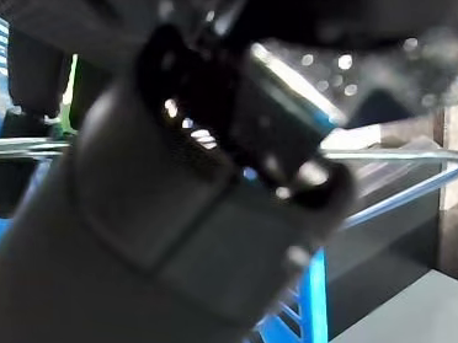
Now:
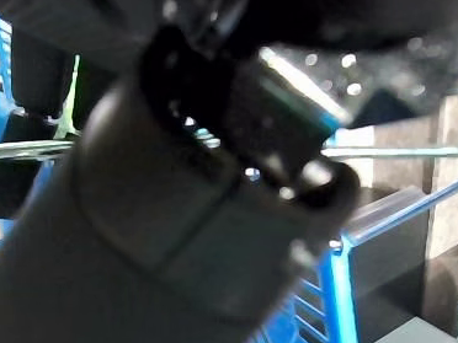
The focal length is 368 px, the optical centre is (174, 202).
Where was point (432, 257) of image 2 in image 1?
[447, 208]
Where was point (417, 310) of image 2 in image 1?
[434, 262]
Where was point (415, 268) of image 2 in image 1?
[429, 221]
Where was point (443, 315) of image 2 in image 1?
out of view
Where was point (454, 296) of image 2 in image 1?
out of view
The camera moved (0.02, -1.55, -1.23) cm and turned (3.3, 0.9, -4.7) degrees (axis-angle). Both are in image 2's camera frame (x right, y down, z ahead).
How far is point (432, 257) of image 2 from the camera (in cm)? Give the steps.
In image 1: (447, 208)
Lens distortion: small
Without the rotation = (447, 208) rotated by (-3.3, -0.9, 4.7) degrees = (437, 251)
Shift in y = 251 − 257 = -6 px, too small to triangulate
Depth by eye ≈ 79.4 cm
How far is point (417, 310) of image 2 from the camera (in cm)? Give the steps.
In image 1: (434, 262)
Lens distortion: small
Without the rotation = (434, 262) rotated by (-3.3, -0.9, 4.7) degrees = (422, 304)
Shift in y = 304 − 310 = -6 px, too small to triangulate
Depth by eye ≈ 83.2 cm
